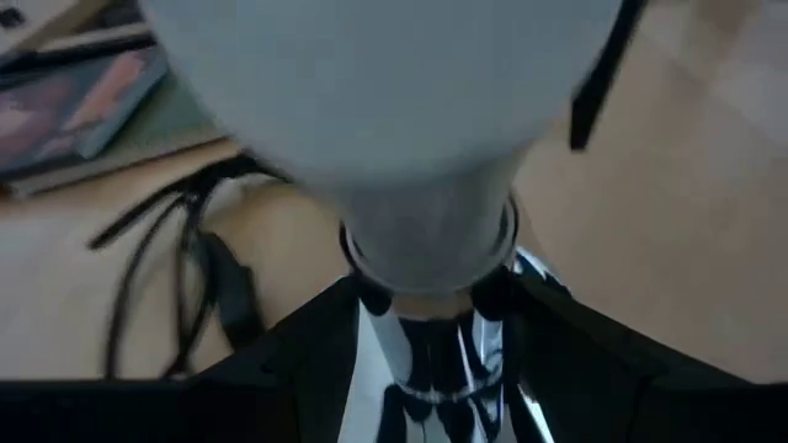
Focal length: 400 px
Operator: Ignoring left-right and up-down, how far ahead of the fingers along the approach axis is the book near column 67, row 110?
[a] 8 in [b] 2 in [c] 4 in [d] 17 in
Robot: a
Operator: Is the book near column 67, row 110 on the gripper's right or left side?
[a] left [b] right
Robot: a
